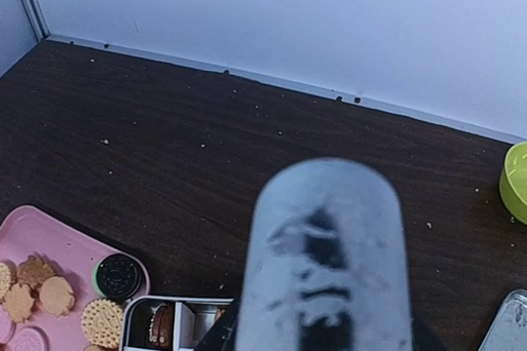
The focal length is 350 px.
Which is nearer to the fingers' tips: the pink tray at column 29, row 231 or the grey divided box at column 193, row 312?

grey divided box

